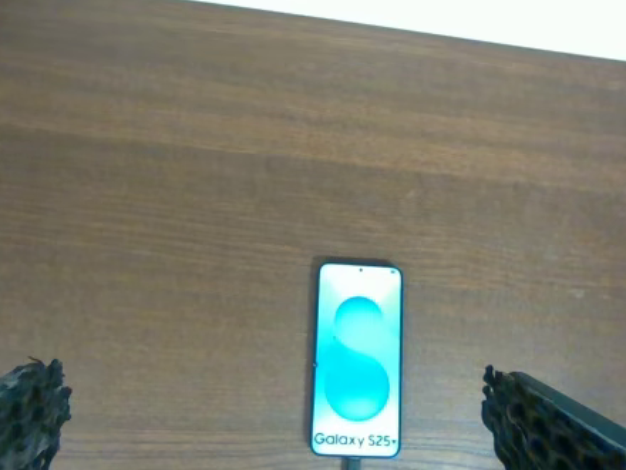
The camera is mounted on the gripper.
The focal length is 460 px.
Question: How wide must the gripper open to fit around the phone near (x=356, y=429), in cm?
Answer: 7cm

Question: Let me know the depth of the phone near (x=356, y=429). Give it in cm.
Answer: 38cm

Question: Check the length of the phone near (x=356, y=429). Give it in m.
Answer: 0.16m

